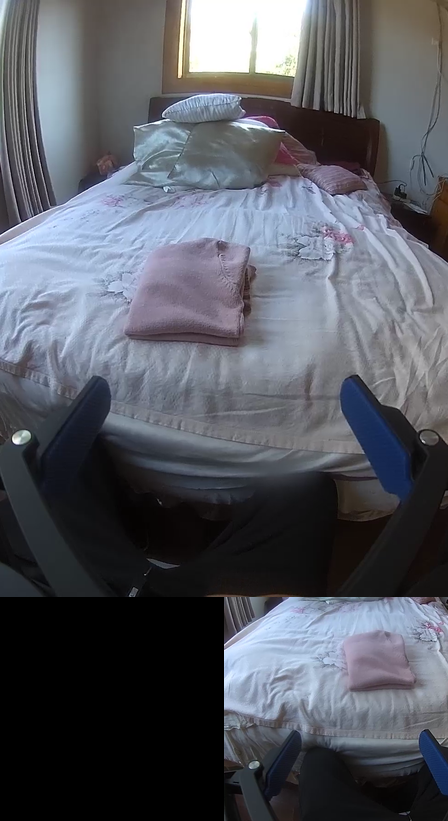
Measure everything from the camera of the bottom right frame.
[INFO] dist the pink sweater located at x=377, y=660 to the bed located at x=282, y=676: 328 mm.
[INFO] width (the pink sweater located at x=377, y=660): 217 mm.
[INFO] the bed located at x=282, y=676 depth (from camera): 496 mm.
